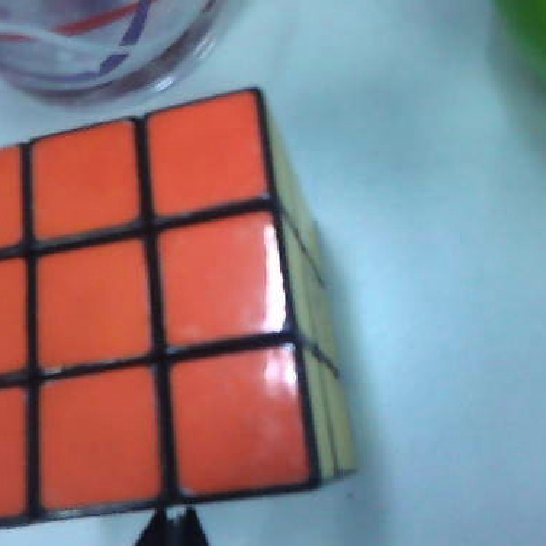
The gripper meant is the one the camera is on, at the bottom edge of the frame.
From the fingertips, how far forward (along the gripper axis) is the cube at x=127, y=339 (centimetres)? 1.3cm more.
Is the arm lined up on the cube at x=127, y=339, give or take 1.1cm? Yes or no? no
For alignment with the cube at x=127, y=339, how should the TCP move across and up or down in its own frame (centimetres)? It's 0.7cm left and 2.3cm up.
